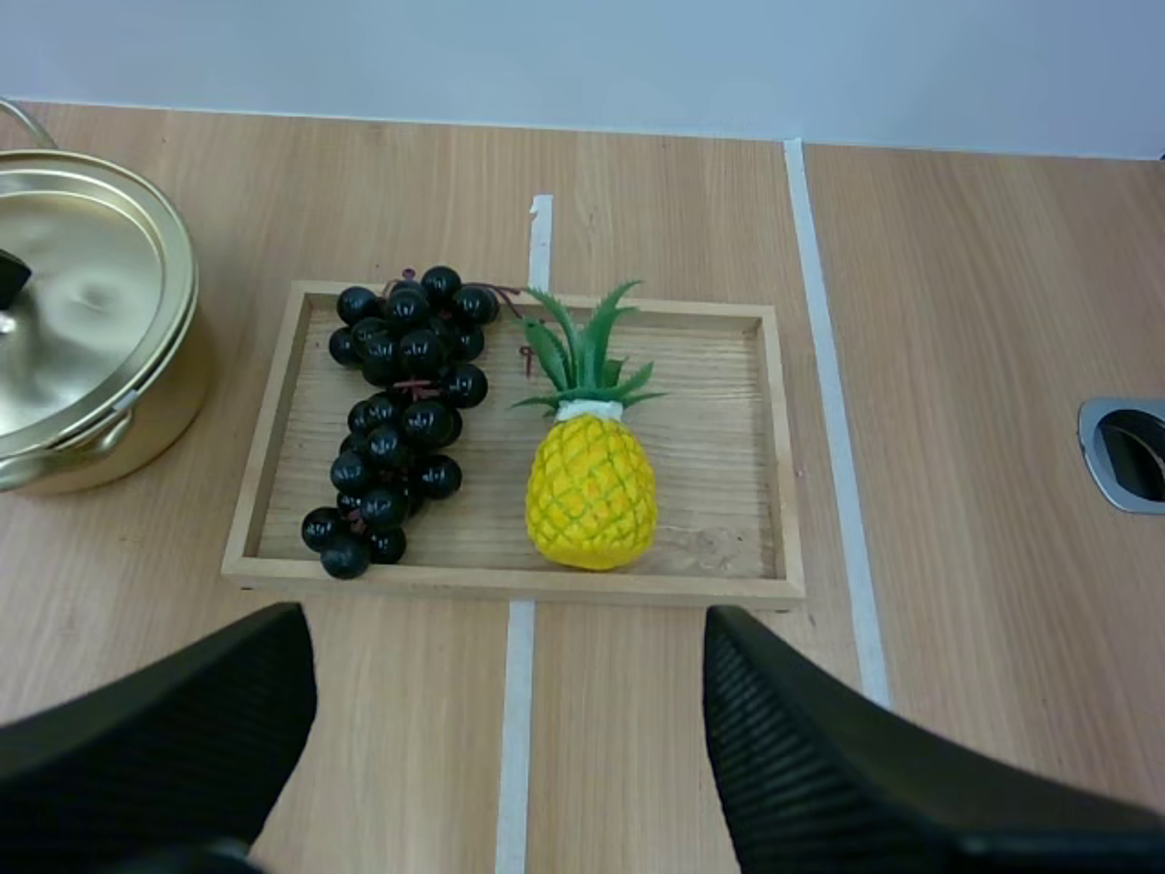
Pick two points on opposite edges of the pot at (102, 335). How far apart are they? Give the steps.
Physical span ≈ 15.5 cm
Edge pixels: (105, 161), (105, 481)
Apparent span = 481 - 161 = 320 px
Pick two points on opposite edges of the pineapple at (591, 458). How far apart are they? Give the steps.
Physical span ≈ 10.8 cm
Edge pixels: (584, 329), (598, 569)
Apparent span = sqrt((598 - 584)^2 + (569 - 329)^2) = 240 px
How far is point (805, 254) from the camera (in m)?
0.431
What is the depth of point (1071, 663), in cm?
33.6
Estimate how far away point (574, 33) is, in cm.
40.4
